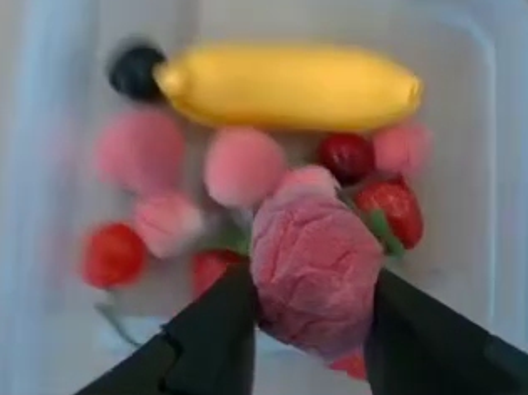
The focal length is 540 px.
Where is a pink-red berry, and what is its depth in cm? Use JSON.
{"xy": [315, 271], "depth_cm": 9.3}
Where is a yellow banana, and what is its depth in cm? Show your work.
Location: (287, 86)
Edge pixels: (159, 84), (421, 90)
Size in the image = sqrt((421 - 159)^2 + (90 - 84)^2) = 262 px
True size ≈ 10.1 cm
Depth = focal length * true size / size in the image = 540 * 10.1 / 262 = 20.8 cm
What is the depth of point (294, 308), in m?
0.091
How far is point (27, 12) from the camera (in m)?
0.224
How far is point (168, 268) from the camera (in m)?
0.219
